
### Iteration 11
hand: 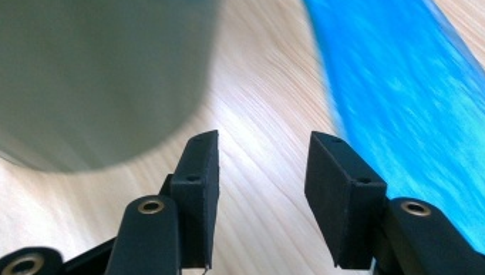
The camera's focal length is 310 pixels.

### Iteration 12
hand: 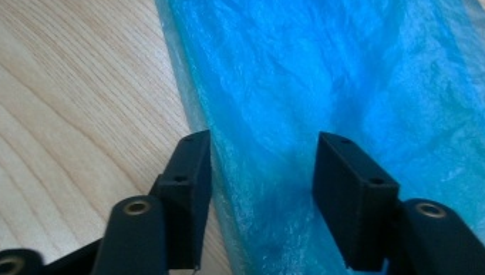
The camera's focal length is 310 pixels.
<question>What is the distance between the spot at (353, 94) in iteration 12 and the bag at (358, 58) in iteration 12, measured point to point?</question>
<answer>18mm.</answer>
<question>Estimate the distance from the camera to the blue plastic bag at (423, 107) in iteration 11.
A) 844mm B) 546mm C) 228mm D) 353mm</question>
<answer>C)</answer>
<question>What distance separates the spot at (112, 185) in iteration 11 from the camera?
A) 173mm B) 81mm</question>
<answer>A)</answer>
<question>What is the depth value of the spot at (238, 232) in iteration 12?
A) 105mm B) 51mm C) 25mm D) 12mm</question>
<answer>A)</answer>
